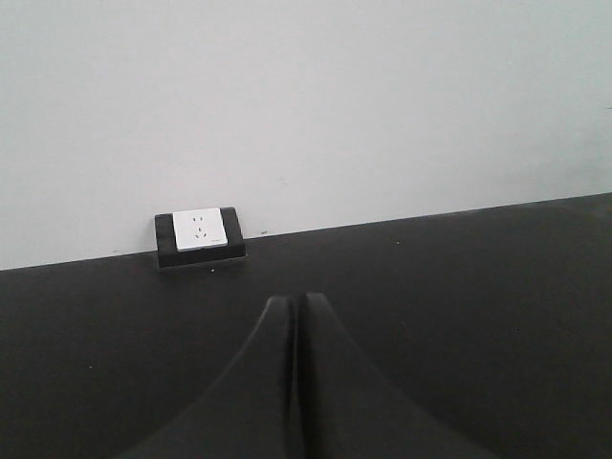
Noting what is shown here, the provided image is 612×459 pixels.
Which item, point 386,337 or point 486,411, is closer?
point 486,411

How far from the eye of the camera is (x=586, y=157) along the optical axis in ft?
3.787

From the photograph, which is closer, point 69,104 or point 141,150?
point 69,104

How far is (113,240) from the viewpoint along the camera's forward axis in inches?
33.94

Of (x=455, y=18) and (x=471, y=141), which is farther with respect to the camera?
(x=471, y=141)

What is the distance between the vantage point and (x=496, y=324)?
1.991ft

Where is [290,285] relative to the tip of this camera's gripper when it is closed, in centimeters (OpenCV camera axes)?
(-1.2, 9.0, 61.1)

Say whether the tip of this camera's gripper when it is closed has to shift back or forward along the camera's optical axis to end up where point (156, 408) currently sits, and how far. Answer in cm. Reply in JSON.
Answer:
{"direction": "forward", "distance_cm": 34.1}

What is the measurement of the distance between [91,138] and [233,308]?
390mm

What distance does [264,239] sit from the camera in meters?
0.935

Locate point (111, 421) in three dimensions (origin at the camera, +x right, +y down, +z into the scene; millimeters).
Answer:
(-175, 200, 444)

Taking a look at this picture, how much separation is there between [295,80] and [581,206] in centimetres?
73.7

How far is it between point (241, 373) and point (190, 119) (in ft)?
2.633

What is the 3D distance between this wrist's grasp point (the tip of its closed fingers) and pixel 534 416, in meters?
0.429

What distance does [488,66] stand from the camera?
0.980 metres

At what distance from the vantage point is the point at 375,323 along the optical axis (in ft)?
2.025

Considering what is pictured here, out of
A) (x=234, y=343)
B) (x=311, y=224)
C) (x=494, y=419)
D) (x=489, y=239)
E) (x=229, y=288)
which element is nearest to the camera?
(x=494, y=419)

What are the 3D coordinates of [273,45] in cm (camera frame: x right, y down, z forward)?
(-4.2, -29.1, 83.8)

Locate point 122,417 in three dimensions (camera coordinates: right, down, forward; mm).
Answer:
(-166, 199, 450)

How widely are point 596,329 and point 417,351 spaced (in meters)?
0.236

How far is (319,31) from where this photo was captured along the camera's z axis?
0.853 metres

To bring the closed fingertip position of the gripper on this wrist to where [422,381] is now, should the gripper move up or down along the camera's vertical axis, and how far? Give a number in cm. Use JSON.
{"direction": "down", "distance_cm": 15.2}

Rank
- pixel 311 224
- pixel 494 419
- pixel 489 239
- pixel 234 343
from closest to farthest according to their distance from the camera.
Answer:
pixel 494 419 < pixel 234 343 < pixel 489 239 < pixel 311 224

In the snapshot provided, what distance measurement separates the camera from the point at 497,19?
940mm

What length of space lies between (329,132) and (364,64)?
0.144m

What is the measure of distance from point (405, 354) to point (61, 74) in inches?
26.14

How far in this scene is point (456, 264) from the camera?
79.3cm
